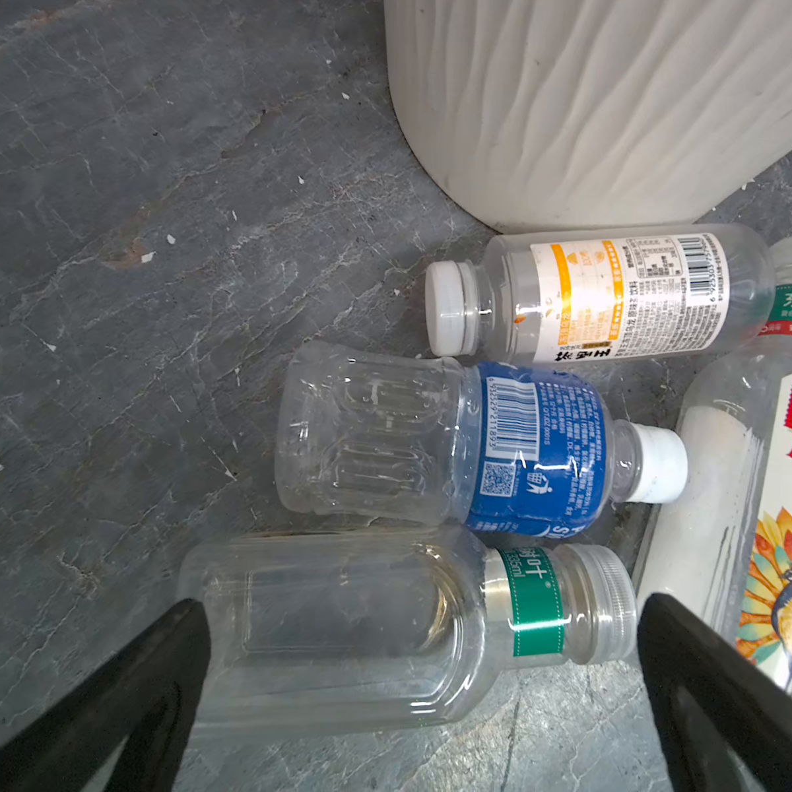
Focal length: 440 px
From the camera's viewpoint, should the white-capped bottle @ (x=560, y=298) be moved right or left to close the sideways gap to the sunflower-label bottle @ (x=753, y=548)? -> right
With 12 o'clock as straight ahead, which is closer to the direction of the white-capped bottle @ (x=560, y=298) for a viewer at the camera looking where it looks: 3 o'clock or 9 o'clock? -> 3 o'clock
